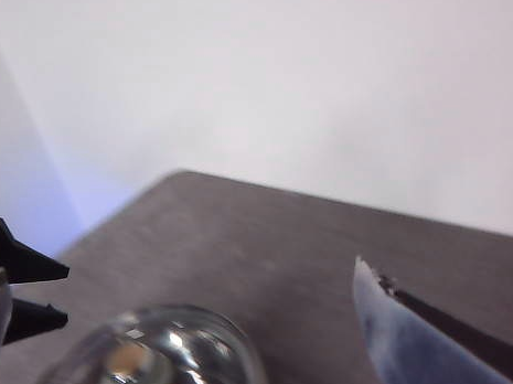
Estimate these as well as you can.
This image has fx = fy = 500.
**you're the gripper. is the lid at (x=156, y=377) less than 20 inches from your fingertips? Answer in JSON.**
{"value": true}

